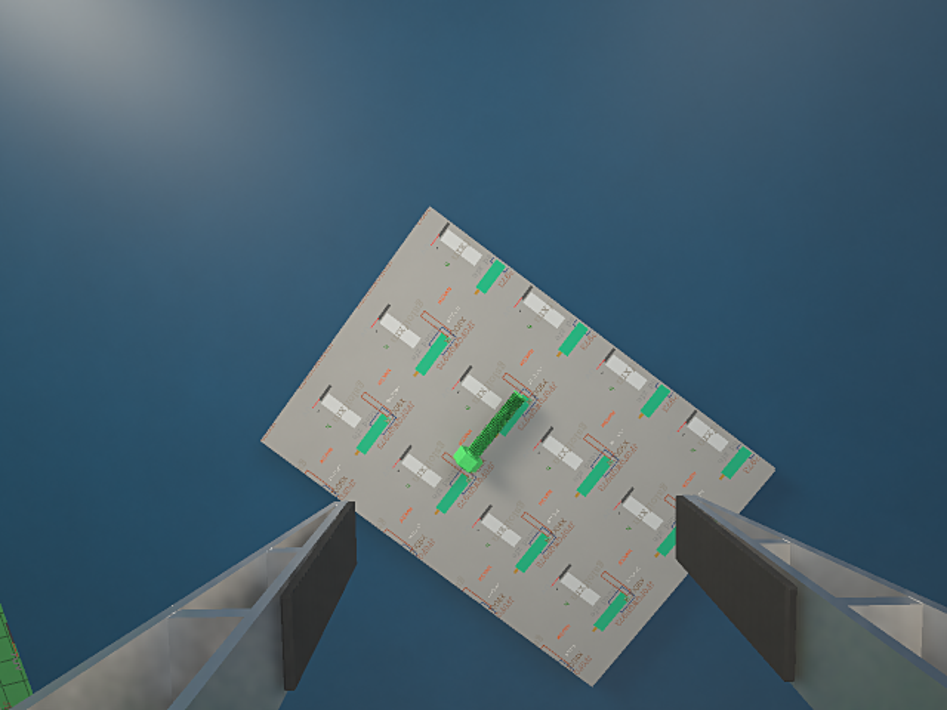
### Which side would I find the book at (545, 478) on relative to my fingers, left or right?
From what I can see, right.

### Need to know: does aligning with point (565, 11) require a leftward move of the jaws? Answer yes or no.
No

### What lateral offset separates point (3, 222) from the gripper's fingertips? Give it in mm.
Looks like 269 millimeters to the left.

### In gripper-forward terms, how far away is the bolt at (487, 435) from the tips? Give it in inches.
About 4.6 inches along the axis.

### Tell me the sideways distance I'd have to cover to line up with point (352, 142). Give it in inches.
For point (352, 142): 2.9 inches to the left.

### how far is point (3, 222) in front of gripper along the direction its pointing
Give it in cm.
Around 14.5 centimeters to go.

